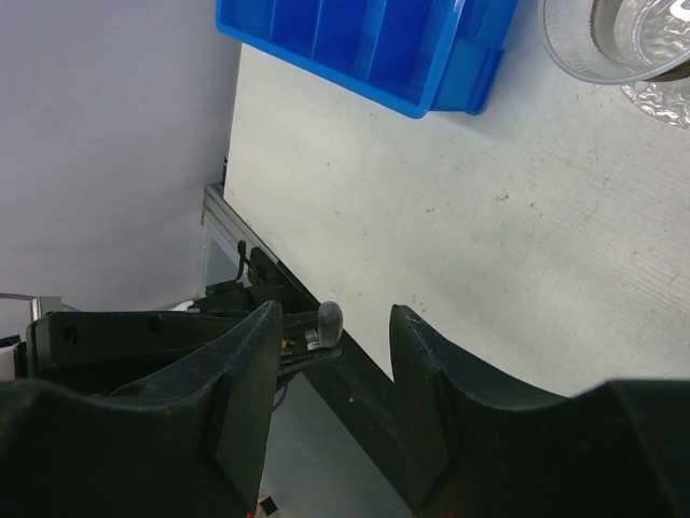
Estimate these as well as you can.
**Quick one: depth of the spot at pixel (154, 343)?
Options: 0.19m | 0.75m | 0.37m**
0.19m

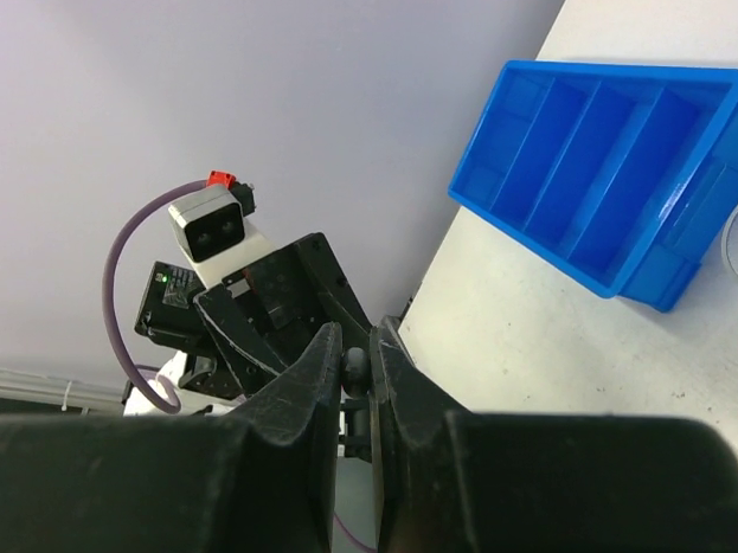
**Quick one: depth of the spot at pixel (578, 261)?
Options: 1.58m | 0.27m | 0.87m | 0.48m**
0.48m

